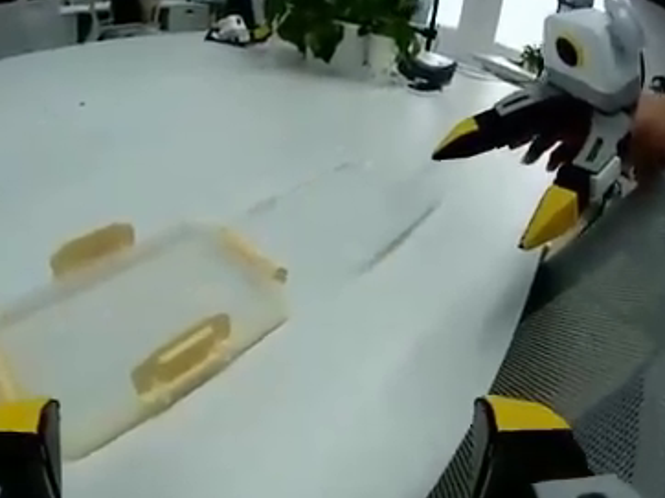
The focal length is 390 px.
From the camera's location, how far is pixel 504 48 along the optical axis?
428.9 cm

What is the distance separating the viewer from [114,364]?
18.1 cm

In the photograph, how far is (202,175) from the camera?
0.356 m

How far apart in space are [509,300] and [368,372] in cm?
15.1

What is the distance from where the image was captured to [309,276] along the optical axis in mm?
274

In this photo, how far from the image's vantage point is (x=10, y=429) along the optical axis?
0.065m

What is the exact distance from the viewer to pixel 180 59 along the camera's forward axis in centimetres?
75.3

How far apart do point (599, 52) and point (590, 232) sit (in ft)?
0.609

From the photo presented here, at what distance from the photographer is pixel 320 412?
0.192 metres

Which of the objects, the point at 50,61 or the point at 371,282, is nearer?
the point at 371,282

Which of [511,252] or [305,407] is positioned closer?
[305,407]

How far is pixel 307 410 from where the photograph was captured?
0.626 feet

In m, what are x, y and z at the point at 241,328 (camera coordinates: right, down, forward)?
(-0.053, 0.047, 0.224)

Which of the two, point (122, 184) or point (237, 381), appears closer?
point (237, 381)

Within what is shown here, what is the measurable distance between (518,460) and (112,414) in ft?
0.578

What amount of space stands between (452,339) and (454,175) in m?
0.281

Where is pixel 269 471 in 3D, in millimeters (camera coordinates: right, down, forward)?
(-27, 104, 159)

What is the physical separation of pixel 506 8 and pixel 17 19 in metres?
5.247

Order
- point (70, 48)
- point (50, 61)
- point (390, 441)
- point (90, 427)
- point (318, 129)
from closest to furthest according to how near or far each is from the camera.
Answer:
point (90, 427) < point (390, 441) < point (318, 129) < point (50, 61) < point (70, 48)

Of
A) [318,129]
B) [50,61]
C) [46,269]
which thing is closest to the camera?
[46,269]

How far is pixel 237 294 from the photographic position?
0.801 ft

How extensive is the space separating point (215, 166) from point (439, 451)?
32.2cm

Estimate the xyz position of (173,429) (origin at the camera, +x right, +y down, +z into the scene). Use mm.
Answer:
(-74, 89, 164)
